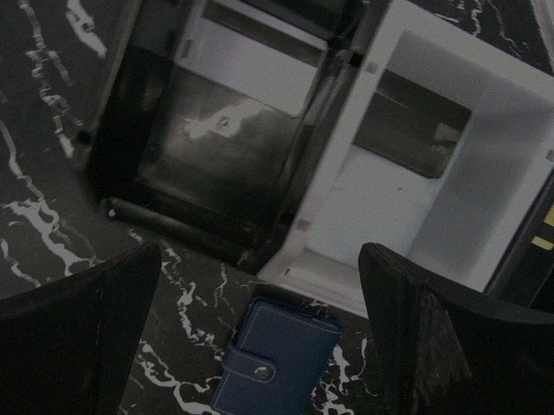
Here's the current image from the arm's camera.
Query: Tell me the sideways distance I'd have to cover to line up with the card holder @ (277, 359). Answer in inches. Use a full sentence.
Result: Measured sideways from the fingers, the position of the card holder @ (277, 359) is 0.3 inches to the right.
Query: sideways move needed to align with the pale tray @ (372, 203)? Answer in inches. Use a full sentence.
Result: The lateral move that lines the hand up with the pale tray @ (372, 203) is 3.3 inches to the right.
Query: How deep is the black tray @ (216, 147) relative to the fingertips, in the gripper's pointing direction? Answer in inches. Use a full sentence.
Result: In the gripper's forward direction, the gap from the tips to the black tray @ (216, 147) measures 4.5 inches.
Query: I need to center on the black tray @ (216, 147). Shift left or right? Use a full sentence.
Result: To line up with the black tray @ (216, 147), the gripper must shift left.
